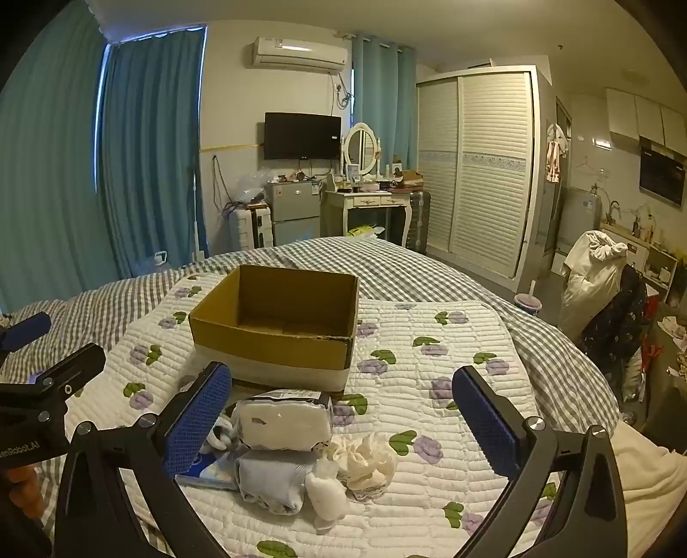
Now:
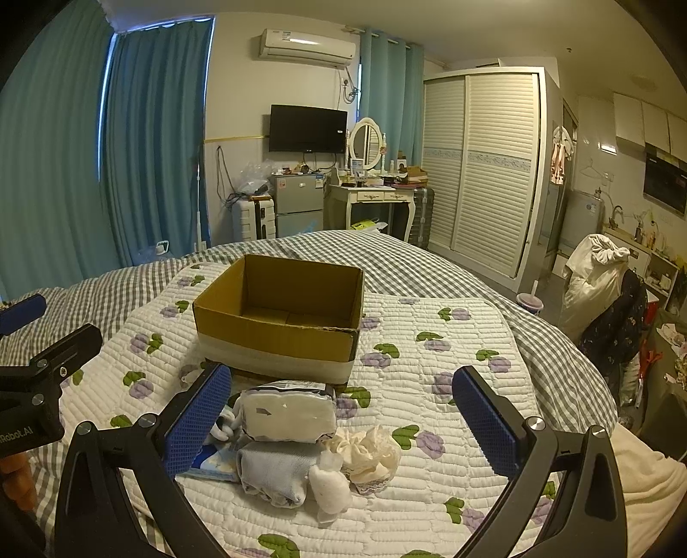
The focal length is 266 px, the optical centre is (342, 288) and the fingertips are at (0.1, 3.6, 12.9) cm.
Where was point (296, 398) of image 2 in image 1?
[291, 408]
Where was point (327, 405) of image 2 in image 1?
[321, 414]
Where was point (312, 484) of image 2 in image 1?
[309, 491]
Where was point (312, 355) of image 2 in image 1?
[308, 364]
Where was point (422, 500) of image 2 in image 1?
[420, 506]
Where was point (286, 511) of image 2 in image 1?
[284, 518]
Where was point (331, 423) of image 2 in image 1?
[325, 431]
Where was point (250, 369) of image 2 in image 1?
[247, 379]
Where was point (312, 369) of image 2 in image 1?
[308, 378]
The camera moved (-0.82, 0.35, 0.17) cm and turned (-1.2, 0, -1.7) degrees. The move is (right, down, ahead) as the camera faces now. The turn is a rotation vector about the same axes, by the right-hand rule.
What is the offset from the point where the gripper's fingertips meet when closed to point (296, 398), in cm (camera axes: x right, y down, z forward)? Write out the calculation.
In image 1: (291, 408)
Lens distortion: small
Without the rotation = (291, 408) rotated by (1.2, 0, 1.7) degrees = (288, 400)
Shift in x = 288 - 296 = -8 px, too small to triangulate
Depth by eye ≈ 21.0 cm
Right of the camera ≈ -3.9 cm
Down from the camera ≈ 9.4 cm
From the fingertips = (right, down, depth) - fingertips = (-3.9, 9.4, 21.0) - (0.1, 3.6, 12.9) = (-4.0, 5.8, 8.1) cm
Would the fingertips close on that exact spot? no
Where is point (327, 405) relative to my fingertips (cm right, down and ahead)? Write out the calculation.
In image 1: (321, 414)
Lens distortion: small
Without the rotation = (321, 414) rotated by (1.2, 0, 1.7) degrees = (318, 407)
Shift in x = 318 - 327 = -9 px, too small to triangulate
Depth by eye ≈ 21.1 cm
Right of the camera ≈ -1.3 cm
Down from the camera ≈ 10.0 cm
From the fingertips = (right, down, depth) - fingertips = (-1.3, 10.0, 21.1) - (0.1, 3.6, 12.9) = (-1.4, 6.4, 8.2) cm
Would the fingertips close on that exact spot? no
